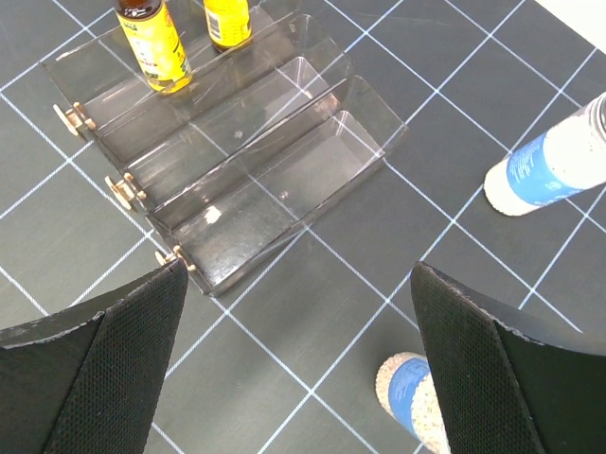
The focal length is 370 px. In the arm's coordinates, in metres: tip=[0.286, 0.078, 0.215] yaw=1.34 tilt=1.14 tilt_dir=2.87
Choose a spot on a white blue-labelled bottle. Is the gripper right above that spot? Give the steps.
White blue-labelled bottle: at (561, 165)
Where the gripper would land: (280, 303)
Gap right in the image ≈ 0.214 m
Gap up in the image ≈ 0.103 m
Image right, in the arm's axes = (cos(yaw), sin(yaw)) = (cos(1.34), sin(1.34)) = (0.229, 0.973)
Image up, in the arm's axes = (-sin(yaw), cos(yaw)) = (-0.973, 0.229)
Move = gap right · image right + gap up · image up = 0.214 · (0.229, 0.973) + 0.103 · (-0.973, 0.229) = (-0.051, 0.232) m
New position = tip + move = (0.286, 0.078) + (-0.051, 0.232) = (0.235, 0.310) m
Length of the move = √((-0.051)² + 0.232²) = 0.238 m
Lined up (within 0.02 m)? 0.238 ≥ 0.02, so no
